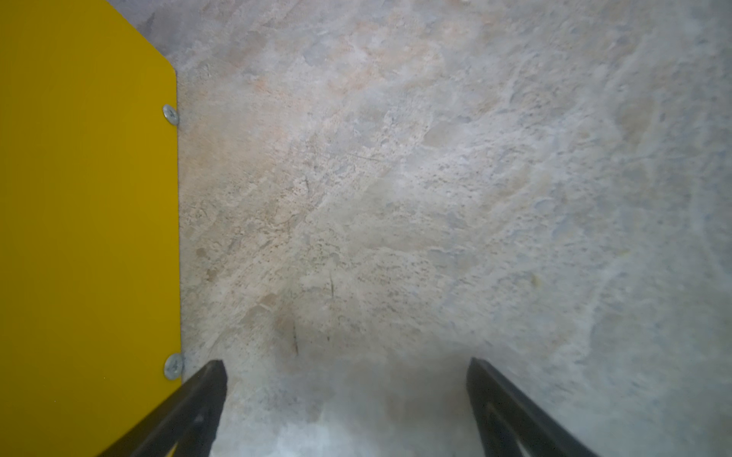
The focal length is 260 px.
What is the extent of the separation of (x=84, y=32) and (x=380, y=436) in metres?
0.203

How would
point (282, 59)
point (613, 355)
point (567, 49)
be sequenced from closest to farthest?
point (613, 355), point (567, 49), point (282, 59)

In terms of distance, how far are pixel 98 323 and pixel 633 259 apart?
20.1 centimetres

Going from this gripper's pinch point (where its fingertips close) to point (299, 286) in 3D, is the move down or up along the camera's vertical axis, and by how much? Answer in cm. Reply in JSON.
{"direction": "up", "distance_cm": 2.5}

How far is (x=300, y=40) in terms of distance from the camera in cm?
14.8

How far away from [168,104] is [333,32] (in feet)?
0.340

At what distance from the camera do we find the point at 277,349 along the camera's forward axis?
11.7 cm

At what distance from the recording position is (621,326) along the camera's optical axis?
9.4 cm

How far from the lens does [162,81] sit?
14.9cm

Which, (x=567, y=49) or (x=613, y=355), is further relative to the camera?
(x=567, y=49)

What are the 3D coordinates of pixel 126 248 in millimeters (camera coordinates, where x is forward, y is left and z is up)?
(109, 94, -8)

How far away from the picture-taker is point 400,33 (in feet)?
0.446

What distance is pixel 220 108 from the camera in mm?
151

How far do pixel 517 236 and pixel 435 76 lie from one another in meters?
0.081

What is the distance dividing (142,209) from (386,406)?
0.137 m

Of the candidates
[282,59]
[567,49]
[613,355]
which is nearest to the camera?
[613,355]

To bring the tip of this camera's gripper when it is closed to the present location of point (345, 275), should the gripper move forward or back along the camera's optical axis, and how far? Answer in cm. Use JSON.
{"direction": "forward", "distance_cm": 2.3}

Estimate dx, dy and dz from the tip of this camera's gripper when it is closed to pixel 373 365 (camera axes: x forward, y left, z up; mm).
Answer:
(14, -12, -4)

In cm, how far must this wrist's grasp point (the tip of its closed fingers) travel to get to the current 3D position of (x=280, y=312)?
4.2

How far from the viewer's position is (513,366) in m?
0.099

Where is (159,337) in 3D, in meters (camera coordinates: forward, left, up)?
(0.116, 0.085, -0.046)

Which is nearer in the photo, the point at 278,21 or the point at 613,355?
the point at 613,355

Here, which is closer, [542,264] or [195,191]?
[542,264]

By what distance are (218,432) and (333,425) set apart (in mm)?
54

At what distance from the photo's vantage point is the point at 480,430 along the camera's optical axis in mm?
87

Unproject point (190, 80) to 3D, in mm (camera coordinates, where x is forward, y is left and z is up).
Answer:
(160, 97, 87)

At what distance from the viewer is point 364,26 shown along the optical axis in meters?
0.141
